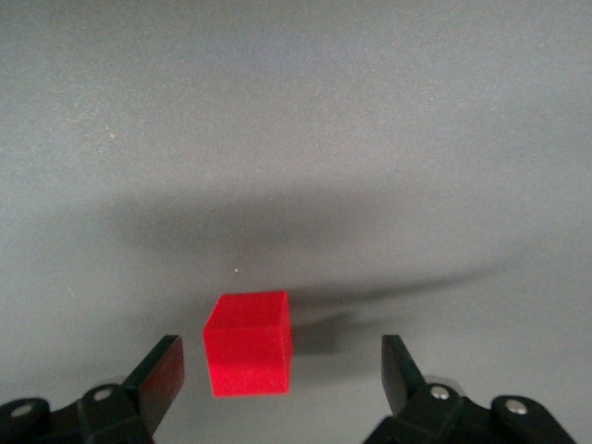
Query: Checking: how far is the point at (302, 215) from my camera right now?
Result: about 17.2 centimetres
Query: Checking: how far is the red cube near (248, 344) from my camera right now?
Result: about 15.1 centimetres
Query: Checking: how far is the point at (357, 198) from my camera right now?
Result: about 17.0 centimetres
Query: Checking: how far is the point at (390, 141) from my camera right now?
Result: about 16.3 centimetres
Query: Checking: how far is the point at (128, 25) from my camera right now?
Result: about 15.3 centimetres
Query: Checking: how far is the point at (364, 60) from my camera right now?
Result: about 15.5 centimetres
